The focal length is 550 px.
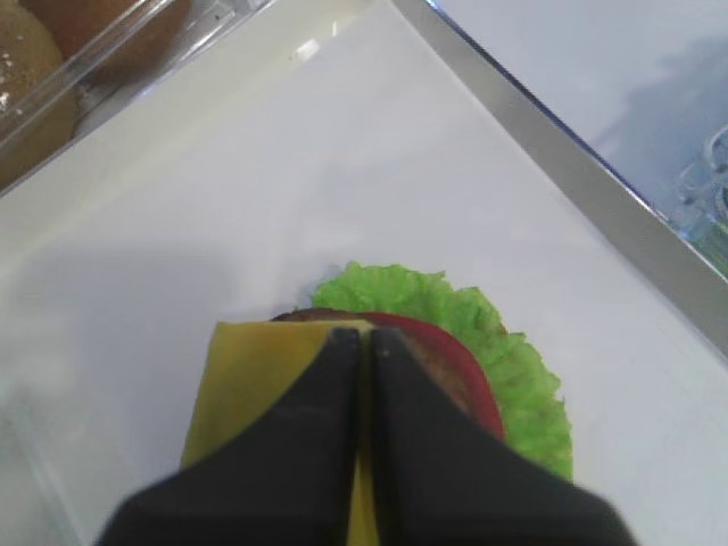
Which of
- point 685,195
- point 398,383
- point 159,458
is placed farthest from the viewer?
point 159,458

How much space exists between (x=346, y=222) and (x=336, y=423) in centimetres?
15.8

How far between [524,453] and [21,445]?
7.64 inches

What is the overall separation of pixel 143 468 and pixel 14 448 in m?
0.055

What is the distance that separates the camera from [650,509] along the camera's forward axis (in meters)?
0.187

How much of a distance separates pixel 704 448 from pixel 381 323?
0.118 meters

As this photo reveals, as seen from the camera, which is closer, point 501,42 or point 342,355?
point 342,355

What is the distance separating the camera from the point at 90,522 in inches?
8.33

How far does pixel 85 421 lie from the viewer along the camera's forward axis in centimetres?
22.3

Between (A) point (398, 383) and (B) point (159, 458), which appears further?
(B) point (159, 458)

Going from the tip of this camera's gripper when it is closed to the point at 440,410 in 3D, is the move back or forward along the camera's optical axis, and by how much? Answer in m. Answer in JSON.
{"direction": "back", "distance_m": 0.040}

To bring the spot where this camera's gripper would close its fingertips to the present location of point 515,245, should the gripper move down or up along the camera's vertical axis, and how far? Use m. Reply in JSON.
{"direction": "up", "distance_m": 0.029}

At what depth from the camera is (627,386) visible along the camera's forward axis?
0.652 ft

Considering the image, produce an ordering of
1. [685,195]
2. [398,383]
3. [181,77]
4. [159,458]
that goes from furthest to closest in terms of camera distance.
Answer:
[181,77] → [159,458] → [685,195] → [398,383]

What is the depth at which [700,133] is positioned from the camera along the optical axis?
221 mm

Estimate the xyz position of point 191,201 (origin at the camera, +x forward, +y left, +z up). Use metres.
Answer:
(0.245, 0.077, 0.024)

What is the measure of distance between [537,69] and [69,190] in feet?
0.690

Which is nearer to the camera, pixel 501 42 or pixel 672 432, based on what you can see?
pixel 672 432

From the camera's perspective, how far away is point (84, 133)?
23.8cm

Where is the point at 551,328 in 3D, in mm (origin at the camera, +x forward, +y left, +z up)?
(208, -69, -27)

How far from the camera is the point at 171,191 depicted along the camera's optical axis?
24.8 centimetres

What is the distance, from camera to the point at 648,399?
196 mm

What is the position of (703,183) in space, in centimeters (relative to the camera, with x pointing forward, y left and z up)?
(17.0, -10.2, 2.2)

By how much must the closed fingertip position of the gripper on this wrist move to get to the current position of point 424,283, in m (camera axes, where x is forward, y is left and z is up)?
(0.078, -0.021, 0.015)

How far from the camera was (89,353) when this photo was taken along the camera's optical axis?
0.232m

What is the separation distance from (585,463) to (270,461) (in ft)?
0.529

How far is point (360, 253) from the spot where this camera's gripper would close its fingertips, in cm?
10.8
